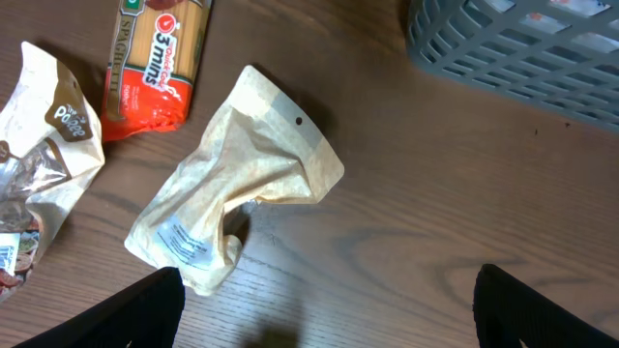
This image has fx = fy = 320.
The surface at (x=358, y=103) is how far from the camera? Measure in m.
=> 0.341 m
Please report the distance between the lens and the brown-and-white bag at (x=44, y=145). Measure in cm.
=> 28.1 cm
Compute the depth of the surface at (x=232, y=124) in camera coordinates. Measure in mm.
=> 317 mm
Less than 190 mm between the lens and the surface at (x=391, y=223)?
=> No
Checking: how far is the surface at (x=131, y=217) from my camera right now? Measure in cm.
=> 32.7 cm
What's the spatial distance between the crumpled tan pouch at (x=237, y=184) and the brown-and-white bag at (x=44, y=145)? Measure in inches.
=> 7.0 in
